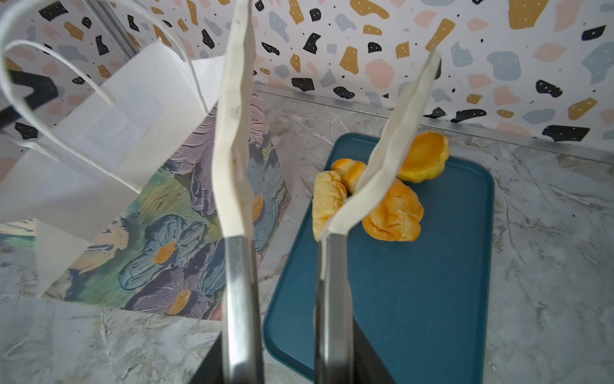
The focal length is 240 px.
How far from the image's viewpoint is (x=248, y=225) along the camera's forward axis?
0.224ft

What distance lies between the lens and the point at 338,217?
74mm

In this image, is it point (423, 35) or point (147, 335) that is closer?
point (147, 335)

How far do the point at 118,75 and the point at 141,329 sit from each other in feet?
1.140

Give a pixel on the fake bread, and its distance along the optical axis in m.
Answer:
[393,213], 0.348 m

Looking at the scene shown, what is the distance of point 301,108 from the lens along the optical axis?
53.4 cm

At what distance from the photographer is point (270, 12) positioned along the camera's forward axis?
452mm

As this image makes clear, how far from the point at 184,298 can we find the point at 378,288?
258mm

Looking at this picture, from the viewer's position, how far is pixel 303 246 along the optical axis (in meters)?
0.389

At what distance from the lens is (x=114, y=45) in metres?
0.623

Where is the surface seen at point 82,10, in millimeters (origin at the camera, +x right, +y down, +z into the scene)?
(-555, -421, 538)

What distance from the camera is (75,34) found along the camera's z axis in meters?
0.539

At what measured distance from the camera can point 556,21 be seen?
33.8 centimetres

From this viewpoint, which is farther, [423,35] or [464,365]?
[423,35]

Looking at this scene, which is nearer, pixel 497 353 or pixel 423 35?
pixel 497 353

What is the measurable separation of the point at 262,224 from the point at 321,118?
0.276 metres

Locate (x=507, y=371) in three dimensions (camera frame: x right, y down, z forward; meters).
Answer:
(0.244, 0.205, 0.310)

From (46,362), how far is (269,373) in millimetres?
354
